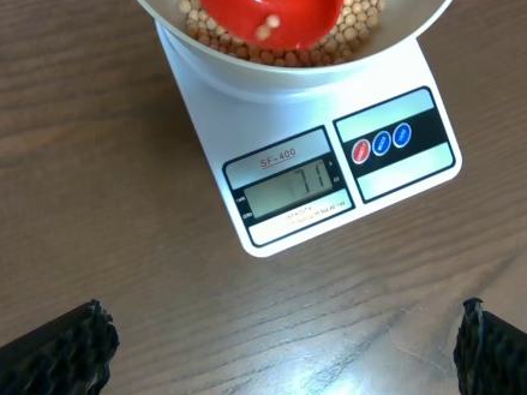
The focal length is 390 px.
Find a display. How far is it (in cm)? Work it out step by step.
Pixel: (298, 185)
Edges: (250, 203), (326, 173)
Size in the image = √((326 − 250)² + (203 − 173)²) = 82 px
Actual size ≈ 5.2 cm
Depth = focal length × actual size / size in the image = 390 × 5.2 / 82 = 24.7 cm
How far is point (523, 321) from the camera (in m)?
0.266
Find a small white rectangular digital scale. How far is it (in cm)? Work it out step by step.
Pixel: (322, 155)
Edges: (201, 145), (422, 57)
Size in the image = √((422 − 201)² + (145 − 57)²) = 238 px
Actual size ≈ 15.2 cm
Depth = focal length × actual size / size in the image = 390 × 15.2 / 238 = 24.9 cm
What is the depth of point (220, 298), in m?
0.252
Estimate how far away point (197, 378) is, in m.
0.247
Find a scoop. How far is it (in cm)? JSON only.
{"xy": [241, 0], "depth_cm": 20.0}
